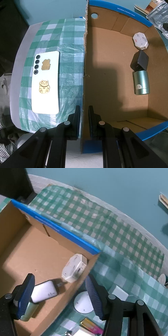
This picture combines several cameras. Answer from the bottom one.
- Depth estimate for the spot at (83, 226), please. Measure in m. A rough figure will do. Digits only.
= 0.68
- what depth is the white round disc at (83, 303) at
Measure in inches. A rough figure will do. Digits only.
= 9
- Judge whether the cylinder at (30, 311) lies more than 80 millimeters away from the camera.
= Yes
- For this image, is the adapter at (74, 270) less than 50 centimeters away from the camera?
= Yes
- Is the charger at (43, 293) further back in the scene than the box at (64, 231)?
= Yes
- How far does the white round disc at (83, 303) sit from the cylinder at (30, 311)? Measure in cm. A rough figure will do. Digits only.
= 13
